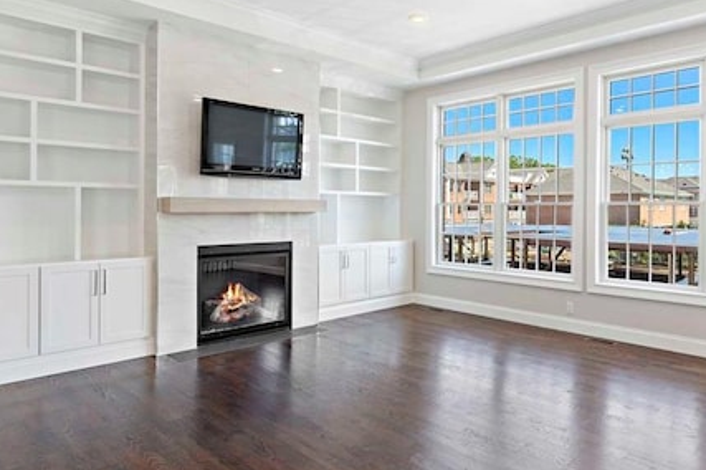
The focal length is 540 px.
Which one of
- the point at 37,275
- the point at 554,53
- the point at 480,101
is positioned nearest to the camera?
the point at 37,275

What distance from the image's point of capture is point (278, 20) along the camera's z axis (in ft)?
17.1

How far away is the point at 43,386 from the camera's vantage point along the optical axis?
14.0 feet

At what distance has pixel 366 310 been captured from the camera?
22.4ft

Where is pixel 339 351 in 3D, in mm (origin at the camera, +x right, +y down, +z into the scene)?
(-101, 1055, 5014)

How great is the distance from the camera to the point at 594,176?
5.36m

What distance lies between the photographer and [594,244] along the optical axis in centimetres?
537

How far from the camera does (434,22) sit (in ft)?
17.1

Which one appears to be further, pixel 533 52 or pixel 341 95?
pixel 341 95

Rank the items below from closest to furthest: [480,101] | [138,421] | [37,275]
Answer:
[138,421], [37,275], [480,101]

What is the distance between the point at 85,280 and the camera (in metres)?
4.65

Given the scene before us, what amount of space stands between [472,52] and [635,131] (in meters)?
2.05

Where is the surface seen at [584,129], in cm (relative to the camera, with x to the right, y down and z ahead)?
(247, -112, 542)

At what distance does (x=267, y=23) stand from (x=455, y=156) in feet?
10.0

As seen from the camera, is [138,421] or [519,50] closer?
[138,421]

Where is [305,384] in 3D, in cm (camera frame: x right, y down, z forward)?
(-34, 111, 414)

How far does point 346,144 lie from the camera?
7.18 metres

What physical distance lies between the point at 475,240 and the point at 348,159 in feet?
6.60

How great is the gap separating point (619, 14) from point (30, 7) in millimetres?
5049

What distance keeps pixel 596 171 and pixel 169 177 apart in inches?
166

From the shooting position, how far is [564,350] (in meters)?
4.89

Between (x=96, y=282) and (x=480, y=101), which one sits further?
(x=480, y=101)

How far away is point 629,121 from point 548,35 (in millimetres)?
1215
